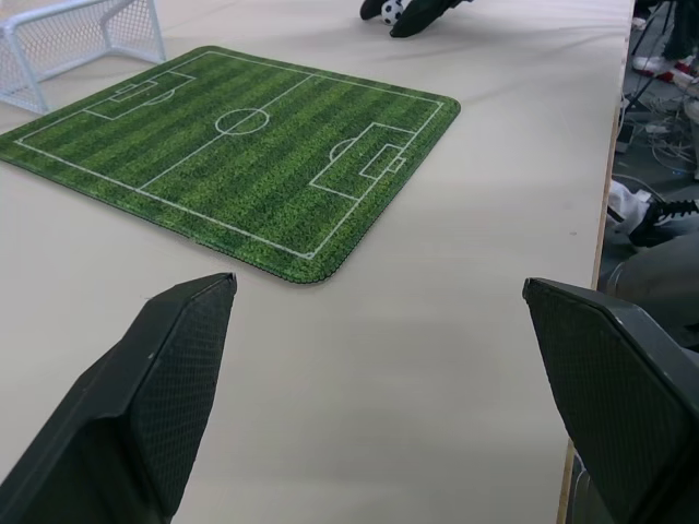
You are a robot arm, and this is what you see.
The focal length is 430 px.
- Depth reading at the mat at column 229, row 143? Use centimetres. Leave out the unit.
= 24.9
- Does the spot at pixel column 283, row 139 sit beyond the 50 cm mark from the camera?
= No
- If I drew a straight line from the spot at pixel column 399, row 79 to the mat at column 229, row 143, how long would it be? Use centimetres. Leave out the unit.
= 14.1
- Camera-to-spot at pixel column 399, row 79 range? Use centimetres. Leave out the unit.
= 31.5
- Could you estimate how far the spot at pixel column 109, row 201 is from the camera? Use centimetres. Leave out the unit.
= 21.1
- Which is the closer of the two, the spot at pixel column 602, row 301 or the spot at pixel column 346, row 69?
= spot at pixel column 602, row 301
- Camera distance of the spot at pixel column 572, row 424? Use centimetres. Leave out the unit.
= 8.1
